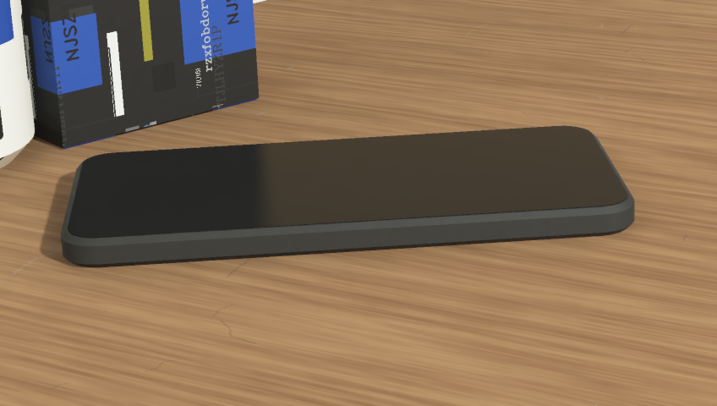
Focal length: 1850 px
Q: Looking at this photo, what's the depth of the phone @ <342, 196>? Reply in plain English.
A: Depth: 496 millimetres.
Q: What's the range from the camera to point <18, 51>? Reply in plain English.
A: Approximately 550 millimetres.
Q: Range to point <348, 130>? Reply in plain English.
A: Depth: 577 millimetres.
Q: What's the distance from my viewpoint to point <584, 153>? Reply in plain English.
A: Roughly 522 millimetres from the viewpoint.
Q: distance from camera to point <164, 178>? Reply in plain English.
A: Looks like 516 millimetres.
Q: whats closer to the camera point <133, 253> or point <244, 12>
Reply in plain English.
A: Point <133, 253> is nearer the lens.
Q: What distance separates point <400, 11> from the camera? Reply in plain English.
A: Its depth is about 716 millimetres.
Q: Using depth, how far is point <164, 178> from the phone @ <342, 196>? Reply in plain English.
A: About 54 millimetres apart.
